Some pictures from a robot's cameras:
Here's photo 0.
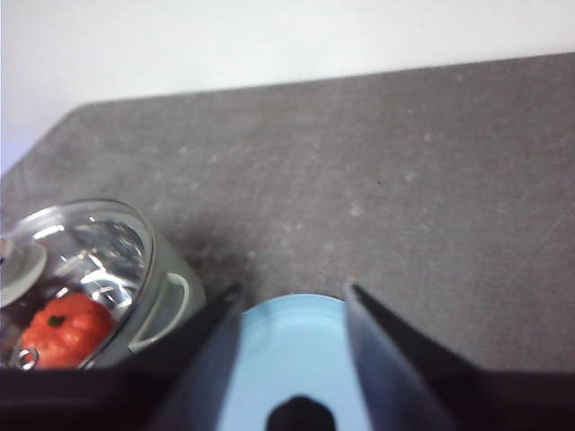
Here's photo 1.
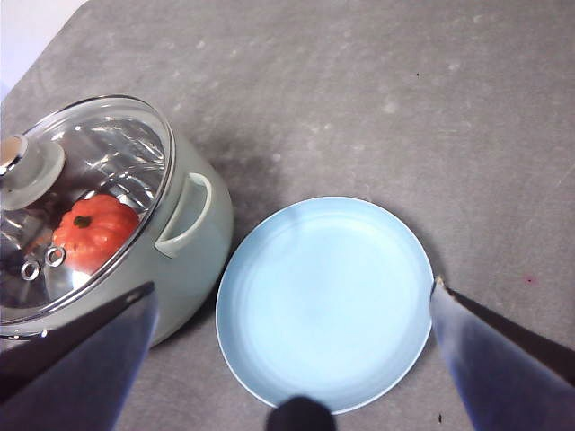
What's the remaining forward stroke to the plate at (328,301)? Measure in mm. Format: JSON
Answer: {"result_mm": 208}
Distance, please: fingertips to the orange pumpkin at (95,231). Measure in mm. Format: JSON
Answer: {"result_mm": 302}
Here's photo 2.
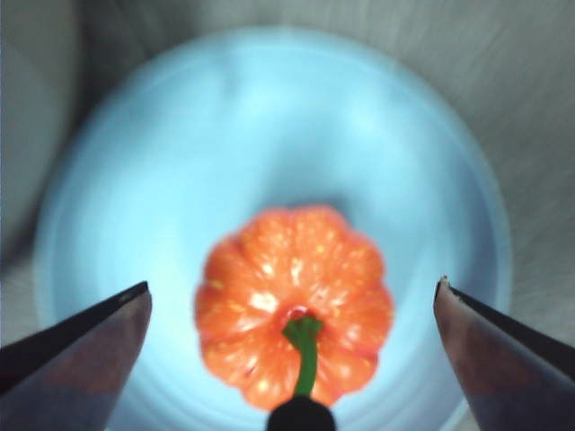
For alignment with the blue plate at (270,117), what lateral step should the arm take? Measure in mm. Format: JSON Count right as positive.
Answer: {"right_mm": -12}
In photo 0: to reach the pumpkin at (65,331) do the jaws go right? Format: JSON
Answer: {"result": false}
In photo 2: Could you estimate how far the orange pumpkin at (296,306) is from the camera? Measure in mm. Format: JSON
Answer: {"result_mm": 143}
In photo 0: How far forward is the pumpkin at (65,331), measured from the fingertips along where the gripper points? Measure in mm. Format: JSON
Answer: {"result_mm": 192}
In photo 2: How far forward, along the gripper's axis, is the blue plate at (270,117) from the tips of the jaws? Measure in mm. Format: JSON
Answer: {"result_mm": 89}
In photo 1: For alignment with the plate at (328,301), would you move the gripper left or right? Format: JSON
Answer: {"result": "right"}
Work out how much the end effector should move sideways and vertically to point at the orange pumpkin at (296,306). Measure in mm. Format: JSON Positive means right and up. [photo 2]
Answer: {"right_mm": 1, "up_mm": -10}
